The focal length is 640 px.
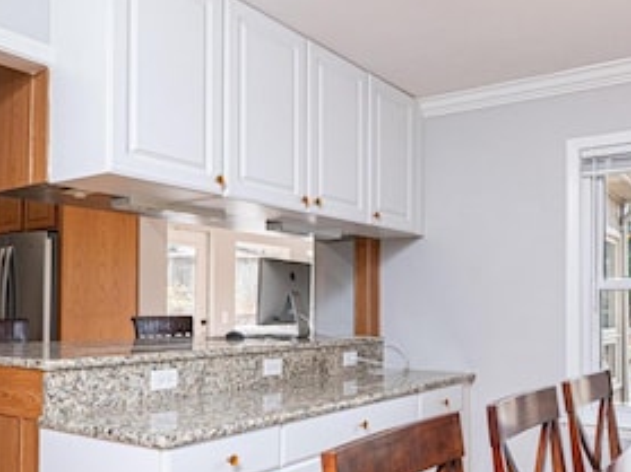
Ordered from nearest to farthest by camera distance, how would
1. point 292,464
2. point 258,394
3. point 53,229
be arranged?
point 292,464 < point 258,394 < point 53,229

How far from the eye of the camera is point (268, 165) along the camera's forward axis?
2.65 m

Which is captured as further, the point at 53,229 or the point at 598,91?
the point at 53,229

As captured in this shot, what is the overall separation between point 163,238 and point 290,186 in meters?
2.19

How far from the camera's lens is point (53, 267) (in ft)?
13.2

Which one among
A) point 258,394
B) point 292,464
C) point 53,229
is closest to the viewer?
point 292,464

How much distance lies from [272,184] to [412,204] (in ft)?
3.57

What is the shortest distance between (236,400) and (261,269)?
4.40 ft

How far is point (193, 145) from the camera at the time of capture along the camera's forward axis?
2.35 m

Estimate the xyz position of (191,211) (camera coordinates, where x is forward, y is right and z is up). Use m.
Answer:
(2.84, -0.51, 0.09)

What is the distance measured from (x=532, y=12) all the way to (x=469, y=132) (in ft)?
3.22

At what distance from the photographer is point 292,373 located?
2.96m

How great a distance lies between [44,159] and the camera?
90.9 inches

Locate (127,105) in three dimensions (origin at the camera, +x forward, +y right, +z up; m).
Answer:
(2.16, -0.57, 0.40)

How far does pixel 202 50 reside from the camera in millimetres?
2412

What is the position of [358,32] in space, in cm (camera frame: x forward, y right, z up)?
(283, 21, 86)

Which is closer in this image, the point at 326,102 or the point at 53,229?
the point at 326,102

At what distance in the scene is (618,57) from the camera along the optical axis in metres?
2.89

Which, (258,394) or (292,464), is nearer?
(292,464)

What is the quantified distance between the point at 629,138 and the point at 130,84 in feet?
7.16

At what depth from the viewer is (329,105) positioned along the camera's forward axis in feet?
9.81

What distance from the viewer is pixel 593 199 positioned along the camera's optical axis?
119 inches

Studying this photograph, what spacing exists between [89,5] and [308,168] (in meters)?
1.02
